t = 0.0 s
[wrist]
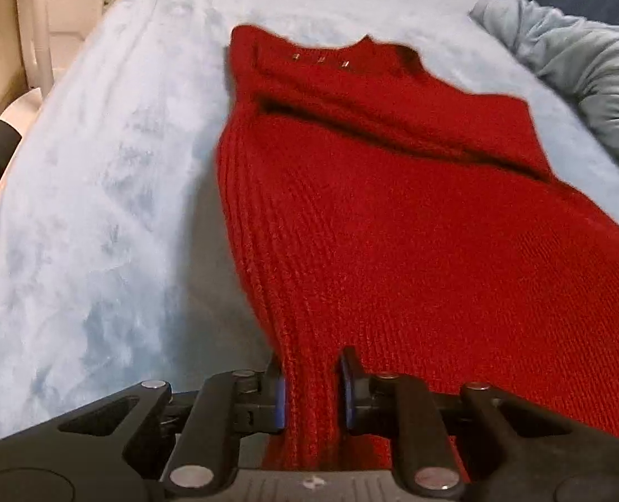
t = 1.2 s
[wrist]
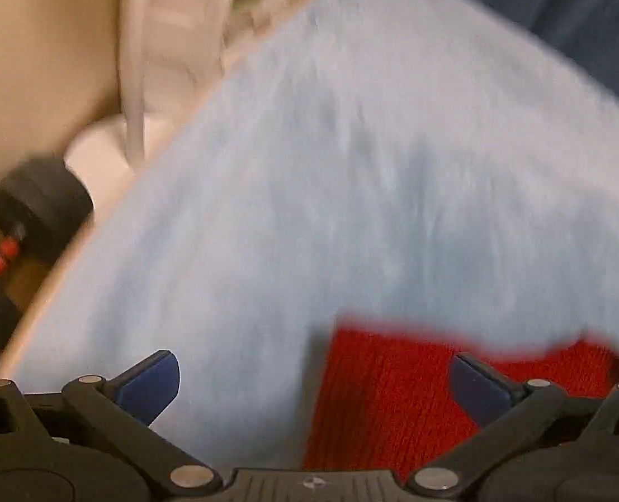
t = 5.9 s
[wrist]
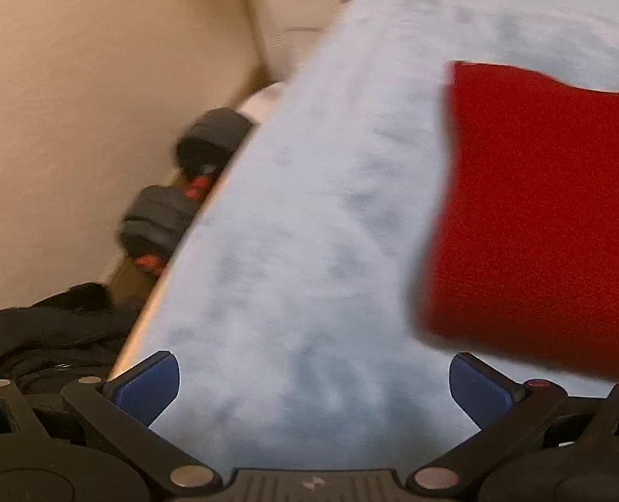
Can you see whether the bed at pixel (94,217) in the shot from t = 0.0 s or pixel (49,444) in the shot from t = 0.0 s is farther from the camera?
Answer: bed at pixel (94,217) in the shot from t = 0.0 s
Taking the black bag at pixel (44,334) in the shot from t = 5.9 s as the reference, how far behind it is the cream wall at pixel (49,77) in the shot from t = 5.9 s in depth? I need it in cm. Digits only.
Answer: 14.1
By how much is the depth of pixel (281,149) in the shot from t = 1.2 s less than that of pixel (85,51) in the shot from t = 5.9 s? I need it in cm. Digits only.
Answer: 21.2
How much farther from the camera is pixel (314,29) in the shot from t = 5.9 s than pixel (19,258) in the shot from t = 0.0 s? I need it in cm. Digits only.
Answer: 72.4
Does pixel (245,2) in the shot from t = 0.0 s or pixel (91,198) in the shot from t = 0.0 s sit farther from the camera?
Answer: pixel (245,2) in the shot from t = 0.0 s
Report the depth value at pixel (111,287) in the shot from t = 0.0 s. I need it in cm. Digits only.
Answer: 27.7
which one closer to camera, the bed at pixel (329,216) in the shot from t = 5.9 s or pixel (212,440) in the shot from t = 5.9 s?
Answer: pixel (212,440) in the shot from t = 5.9 s
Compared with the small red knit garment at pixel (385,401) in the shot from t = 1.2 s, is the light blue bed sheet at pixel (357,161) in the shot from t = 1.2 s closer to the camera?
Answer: no
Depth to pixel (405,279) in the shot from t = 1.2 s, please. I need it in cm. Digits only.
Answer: 33.3
